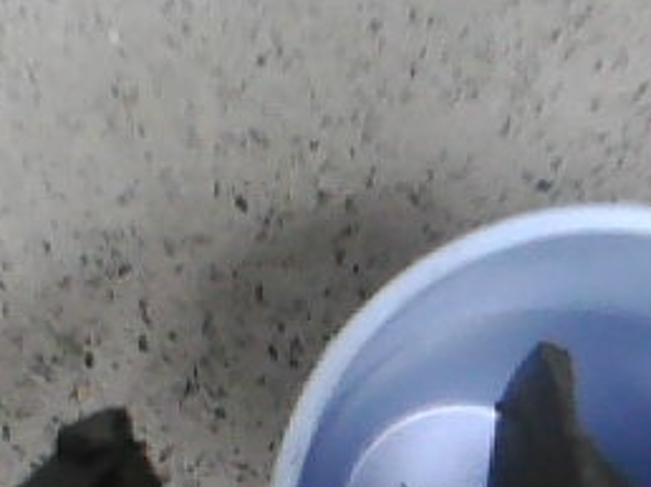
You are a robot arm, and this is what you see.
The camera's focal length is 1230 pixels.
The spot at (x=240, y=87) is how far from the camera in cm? ~25.0 cm
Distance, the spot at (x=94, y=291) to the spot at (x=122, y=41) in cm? ~5.1 cm
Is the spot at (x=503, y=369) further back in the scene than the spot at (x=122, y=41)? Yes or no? No
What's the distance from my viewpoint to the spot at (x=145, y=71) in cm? ~24.9 cm
